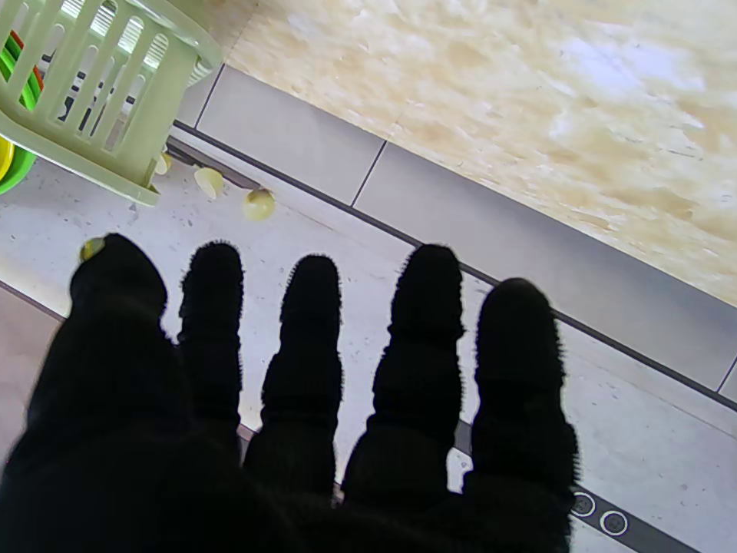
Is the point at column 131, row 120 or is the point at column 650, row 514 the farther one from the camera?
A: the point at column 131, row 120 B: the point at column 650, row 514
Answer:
B
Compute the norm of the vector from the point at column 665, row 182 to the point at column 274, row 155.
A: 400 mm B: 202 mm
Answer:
A
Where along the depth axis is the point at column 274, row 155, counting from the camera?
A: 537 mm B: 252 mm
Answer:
A
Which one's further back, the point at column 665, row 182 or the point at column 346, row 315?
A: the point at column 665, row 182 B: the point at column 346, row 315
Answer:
B
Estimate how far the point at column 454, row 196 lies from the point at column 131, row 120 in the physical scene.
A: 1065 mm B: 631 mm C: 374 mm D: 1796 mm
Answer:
C
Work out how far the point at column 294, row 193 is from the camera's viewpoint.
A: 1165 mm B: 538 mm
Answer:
B
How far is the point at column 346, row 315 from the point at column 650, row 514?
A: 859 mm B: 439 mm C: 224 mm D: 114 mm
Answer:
B
